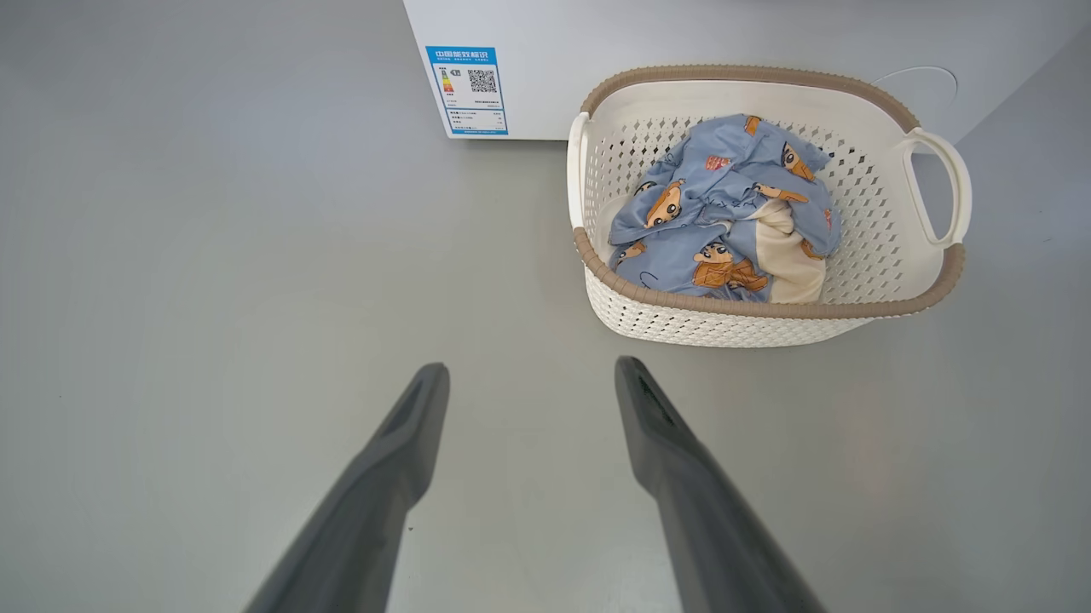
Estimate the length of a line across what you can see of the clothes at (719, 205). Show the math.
Actual size ≈ 17.8 cm
Edge pixels: (634, 195), (840, 219)
Size in the image = √((840 - 634)² + (219 - 195)²) = 207 px
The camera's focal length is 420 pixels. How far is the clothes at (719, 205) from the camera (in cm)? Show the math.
Depth = focal length · actual size / size in the image = 420 · 17.8 / 207 = 36.1 cm
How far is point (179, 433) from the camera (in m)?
0.37
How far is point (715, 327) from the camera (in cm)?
30.3
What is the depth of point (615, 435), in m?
0.36
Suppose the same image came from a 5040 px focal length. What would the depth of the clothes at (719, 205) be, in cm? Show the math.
Depth = focal length · actual size / size in the image = 5040 · 17.8 / 207 = 433.4 cm
